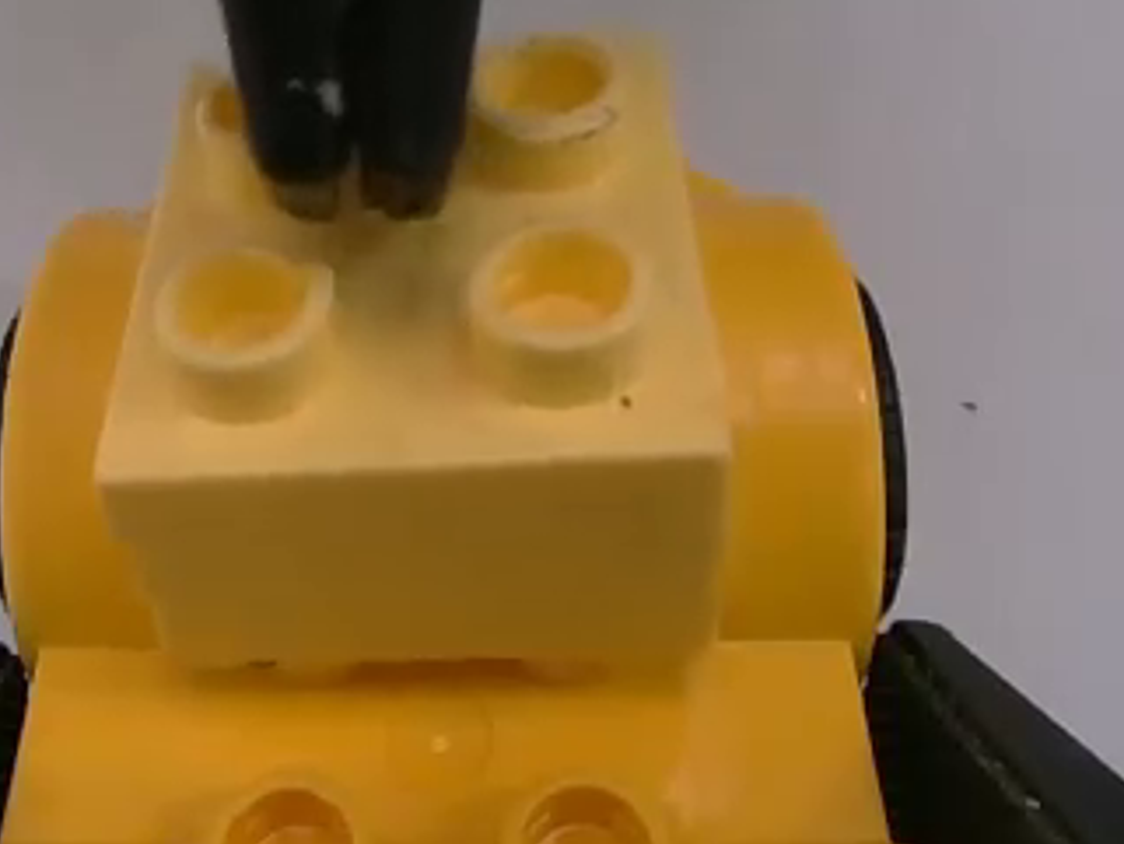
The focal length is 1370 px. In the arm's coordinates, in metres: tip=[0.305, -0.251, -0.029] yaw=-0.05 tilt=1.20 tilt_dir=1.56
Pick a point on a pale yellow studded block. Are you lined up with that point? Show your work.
Pale yellow studded block: at (428, 541)
Where the gripper would land if lowered straight down: (446, 716)
Gap right in the image ≈ 0.002 m
Gap up in the image ≈ -0.003 m
Image right, in the arm's axes = (cos(yaw), sin(yaw)) = (cos(-0.05), sin(-0.05)) = (0.999, -0.050)
Image up, in the arm's axes = (-sin(yaw), cos(yaw)) = (0.050, 0.999)
Move = gap right * image right + gap up * image up = 0.002 * (0.999, -0.050) + (-0.003) * (0.050, 0.999) = (0.002, -0.003) m
Target = tip + move = (0.305, -0.251) + (0.002, -0.003) = (0.307, -0.254) m
Distance to move = sqrt(0.002^2 + (-0.003)^2) = 0.004 m
Lined up (within 0.02 m)? 0.004 < 0.02, so yes
